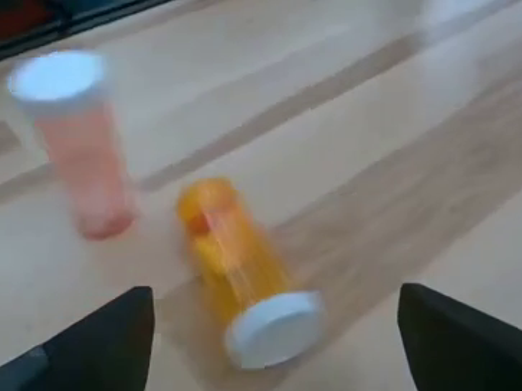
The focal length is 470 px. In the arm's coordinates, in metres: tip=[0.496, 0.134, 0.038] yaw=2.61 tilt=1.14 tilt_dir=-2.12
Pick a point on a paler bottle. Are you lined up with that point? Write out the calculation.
Paler bottle: pixel (78, 147)
Where the gripper would land if lowered straight down: (256, 361)
Error right in the image ≈ -0.053 m
Error up in the image ≈ 0.051 m
Image right, in the arm's axes = (cos(yaw), sin(yaw)) = (cos(2.61), sin(2.61)) = (-0.862, 0.507)
Image up, in the arm's axes = (-sin(yaw), cos(yaw)) = (-0.507, -0.862)
Move = error right × image right + error up × image up = -0.053 × (-0.862, 0.507) + 0.051 × (-0.507, -0.862) = (0.020, -0.071) m
Goal = tip + move = (0.496, 0.134) + (0.020, -0.071) = (0.516, 0.063) m
Length of the move = √(0.020² + (-0.071)²) = 0.074 m
Lined up (within 0.02 m)? 0.074 ≥ 0.02, so no
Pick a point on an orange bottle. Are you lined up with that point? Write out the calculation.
Orange bottle: pixel (233, 259)
Where the gripper would land if lowered straight down: (256, 361)
Error right in the image ≈ -0.006 m
Error up in the image ≈ 0.029 m
Image right, in the arm's axes = (cos(yaw), sin(yaw)) = (cos(2.61), sin(2.61)) = (-0.862, 0.507)
Image up, in the arm's axes = (-sin(yaw), cos(yaw)) = (-0.507, -0.862)
Move = error right × image right + error up × image up = -0.006 × (-0.862, 0.507) + 0.029 × (-0.507, -0.862) = (-0.010, -0.028) m
Goal = tip + move = (0.496, 0.134) + (-0.010, -0.028) = (0.486, 0.106) m
Length of the move = √((-0.010)² + (-0.028)²) = 0.030 m
Lined up (within 0.02 m)? 0.030 ≥ 0.02, so no
